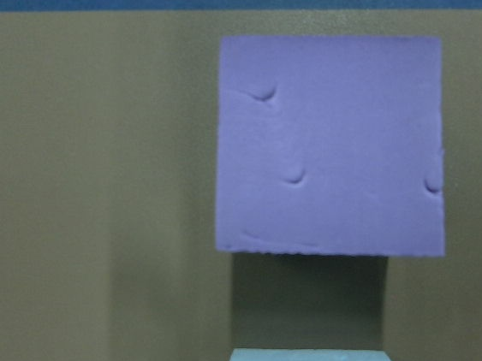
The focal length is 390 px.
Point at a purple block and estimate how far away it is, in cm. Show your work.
Position in the image: (330, 166)
Opposite edges: (218, 145), (441, 145)
Span in the image = 441 - 218 = 223 px
True span ≈ 6.0 cm
Distance = focal length * true span / span in the image = 390 * 6.0 / 223 = 10.5 cm
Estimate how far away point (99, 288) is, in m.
0.17
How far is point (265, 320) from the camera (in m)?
0.17
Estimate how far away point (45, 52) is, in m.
0.18
